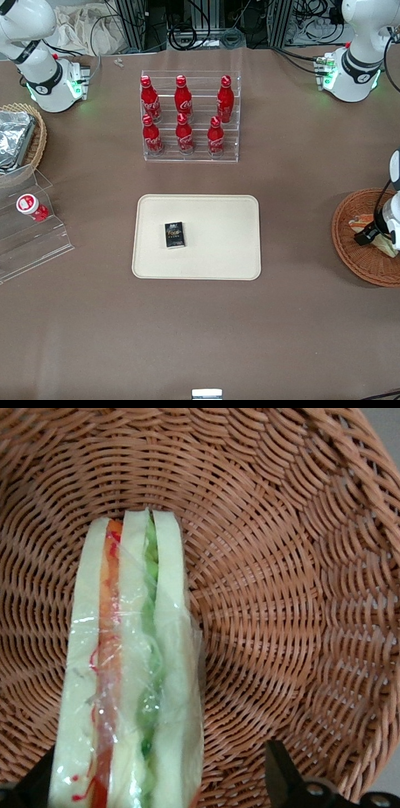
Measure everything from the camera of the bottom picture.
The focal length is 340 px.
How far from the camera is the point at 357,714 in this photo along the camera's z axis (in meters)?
0.177

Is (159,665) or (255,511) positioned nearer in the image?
(159,665)

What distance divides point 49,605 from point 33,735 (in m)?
0.085

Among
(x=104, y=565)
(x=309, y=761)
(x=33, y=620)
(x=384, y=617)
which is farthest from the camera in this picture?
(x=33, y=620)

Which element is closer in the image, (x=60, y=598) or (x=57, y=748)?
(x=57, y=748)

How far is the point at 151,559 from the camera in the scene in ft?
0.467

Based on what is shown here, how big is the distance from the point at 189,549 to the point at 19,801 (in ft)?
0.464

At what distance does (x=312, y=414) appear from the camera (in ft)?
0.502

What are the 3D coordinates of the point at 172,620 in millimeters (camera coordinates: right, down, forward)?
(-11, 5, 131)

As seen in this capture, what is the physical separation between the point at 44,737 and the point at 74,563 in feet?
0.374

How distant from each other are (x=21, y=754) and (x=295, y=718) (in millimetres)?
172

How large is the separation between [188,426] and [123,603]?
11.2 cm

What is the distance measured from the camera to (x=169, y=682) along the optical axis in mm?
123

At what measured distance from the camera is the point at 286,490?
18.8 centimetres

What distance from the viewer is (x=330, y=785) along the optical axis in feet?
0.361

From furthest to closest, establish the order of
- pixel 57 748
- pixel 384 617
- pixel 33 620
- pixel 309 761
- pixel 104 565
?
1. pixel 33 620
2. pixel 309 761
3. pixel 384 617
4. pixel 104 565
5. pixel 57 748

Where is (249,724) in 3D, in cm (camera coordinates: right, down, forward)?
(3.1, 7.5, 21.5)

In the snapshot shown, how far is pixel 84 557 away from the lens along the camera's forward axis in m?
0.143

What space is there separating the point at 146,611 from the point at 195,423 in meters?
0.113

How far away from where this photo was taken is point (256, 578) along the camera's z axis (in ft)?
0.647

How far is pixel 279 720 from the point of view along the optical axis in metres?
0.211

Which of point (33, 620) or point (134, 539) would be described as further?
point (33, 620)

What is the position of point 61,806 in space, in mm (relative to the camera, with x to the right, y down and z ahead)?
(-43, 62, 106)
